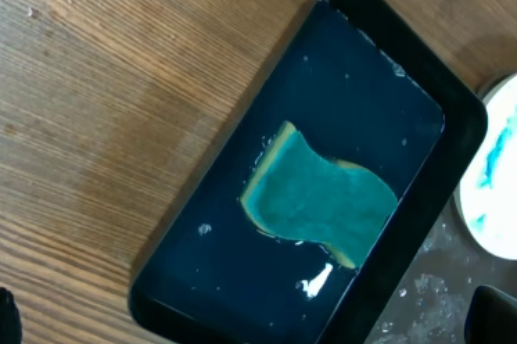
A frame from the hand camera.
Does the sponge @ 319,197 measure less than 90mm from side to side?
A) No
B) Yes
B

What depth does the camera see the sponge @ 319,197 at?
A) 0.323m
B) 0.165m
A

